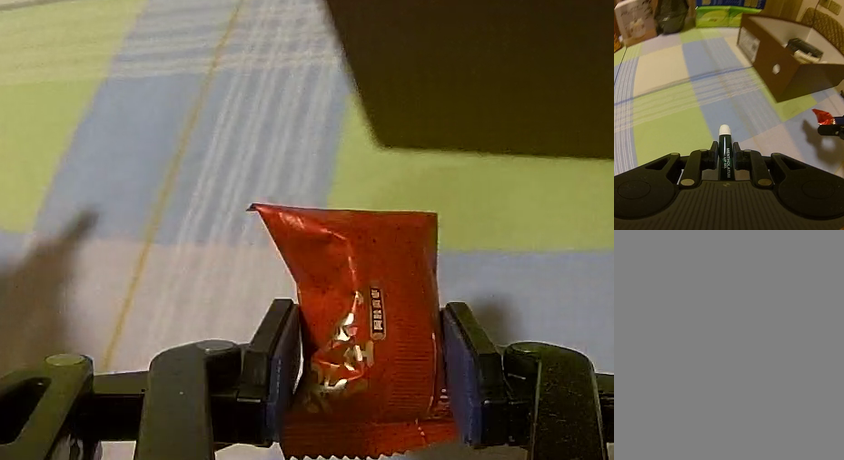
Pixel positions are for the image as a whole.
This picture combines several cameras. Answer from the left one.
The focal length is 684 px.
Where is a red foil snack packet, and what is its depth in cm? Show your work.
Pixel: (361, 326)
Endpoints: (344, 209), (365, 456)
Apparent size = √((365 − 344)² + (456 − 209)²) = 248 px
Physical size ≈ 5.0 cm
Distance from the camera = focal length × physical size ÷ apparent size = 684 × 5.0 ÷ 248 = 13.8 cm
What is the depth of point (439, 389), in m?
0.125
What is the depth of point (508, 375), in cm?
9.8
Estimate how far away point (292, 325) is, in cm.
12.1
